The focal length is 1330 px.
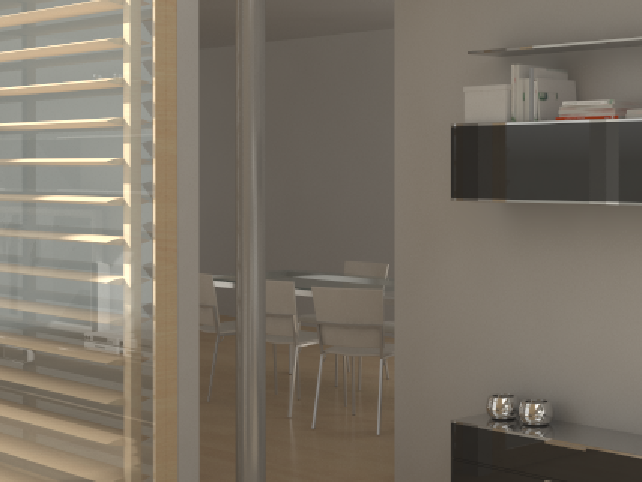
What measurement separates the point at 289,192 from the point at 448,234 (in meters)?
6.98

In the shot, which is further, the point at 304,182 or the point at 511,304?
the point at 304,182

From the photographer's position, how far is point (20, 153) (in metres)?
4.81

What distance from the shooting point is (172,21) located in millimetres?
5189

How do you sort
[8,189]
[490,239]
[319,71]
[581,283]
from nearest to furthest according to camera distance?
[8,189]
[581,283]
[490,239]
[319,71]

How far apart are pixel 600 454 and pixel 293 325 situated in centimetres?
340

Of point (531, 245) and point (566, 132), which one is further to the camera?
point (531, 245)

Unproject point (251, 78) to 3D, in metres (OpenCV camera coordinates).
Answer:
(-0.28, -0.65, 5.38)

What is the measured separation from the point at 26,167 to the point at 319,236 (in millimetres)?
7632

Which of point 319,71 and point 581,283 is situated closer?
point 581,283

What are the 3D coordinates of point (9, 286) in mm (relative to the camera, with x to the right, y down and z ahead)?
(-1085, 155, 4815)

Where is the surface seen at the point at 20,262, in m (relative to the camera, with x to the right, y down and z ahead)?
(-1.05, 0.07, 4.83)

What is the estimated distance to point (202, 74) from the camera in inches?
540

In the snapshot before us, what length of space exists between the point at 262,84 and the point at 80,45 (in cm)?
79

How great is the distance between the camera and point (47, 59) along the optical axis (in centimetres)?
486

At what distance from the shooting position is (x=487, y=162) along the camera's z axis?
5196mm

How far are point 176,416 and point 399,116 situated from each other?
170cm

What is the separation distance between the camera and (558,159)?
4.92 metres

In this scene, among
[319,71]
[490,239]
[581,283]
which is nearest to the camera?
[581,283]

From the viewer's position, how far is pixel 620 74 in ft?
16.6

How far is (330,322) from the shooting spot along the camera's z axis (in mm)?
7588

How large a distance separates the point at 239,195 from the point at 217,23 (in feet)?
20.0

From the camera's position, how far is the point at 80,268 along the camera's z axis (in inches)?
196
